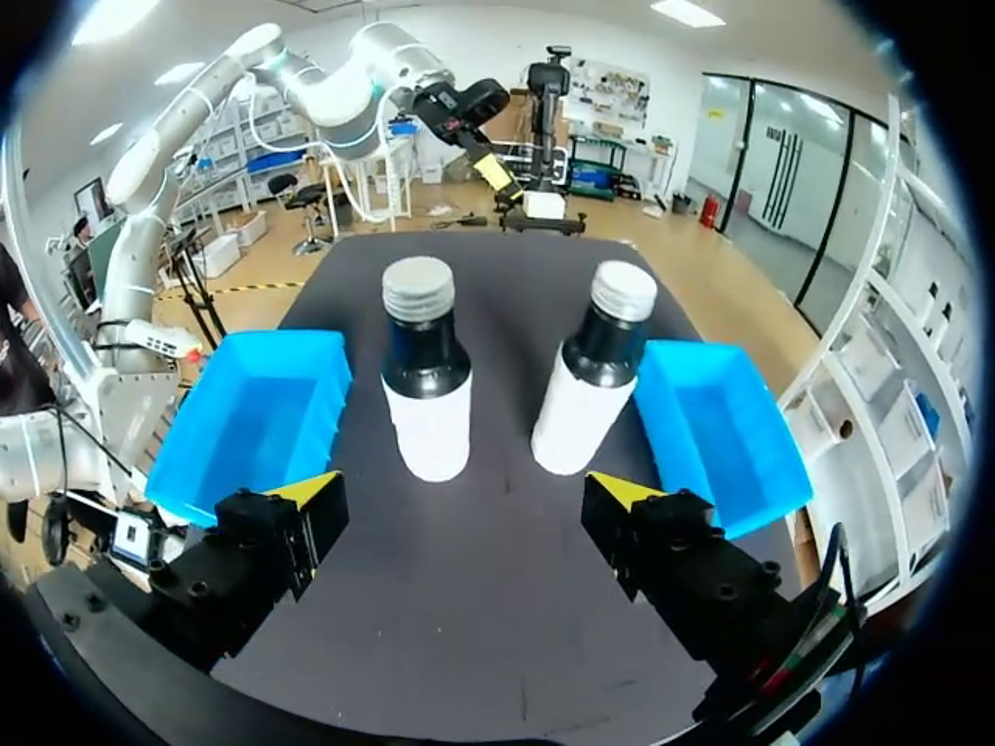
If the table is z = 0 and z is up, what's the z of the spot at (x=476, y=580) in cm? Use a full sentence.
Measured up from the table, the spot at (x=476, y=580) is at 0.0 cm.
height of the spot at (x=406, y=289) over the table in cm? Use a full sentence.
The spot at (x=406, y=289) is 19.5 cm above the table.
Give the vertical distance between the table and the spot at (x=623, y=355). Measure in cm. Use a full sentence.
Measured up from the table, the spot at (x=623, y=355) is at 14.8 cm.
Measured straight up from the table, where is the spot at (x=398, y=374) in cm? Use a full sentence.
Measured up from the table, the spot at (x=398, y=374) is at 13.6 cm.
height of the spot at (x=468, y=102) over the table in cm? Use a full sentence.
Measured up from the table, the spot at (x=468, y=102) is at 28.6 cm.
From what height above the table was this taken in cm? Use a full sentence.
The camera is 28.7 cm above the table.
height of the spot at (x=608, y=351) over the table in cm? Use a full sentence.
Relative to the table, the height of the spot at (x=608, y=351) is 15.0 cm.
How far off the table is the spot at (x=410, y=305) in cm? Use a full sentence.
Relative to the table, the height of the spot at (x=410, y=305) is 18.7 cm.
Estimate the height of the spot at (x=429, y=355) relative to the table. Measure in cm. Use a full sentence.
Measured up from the table, the spot at (x=429, y=355) is at 15.2 cm.
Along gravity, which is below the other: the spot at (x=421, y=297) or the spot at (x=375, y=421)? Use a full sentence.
The one that's lower is the spot at (x=375, y=421).
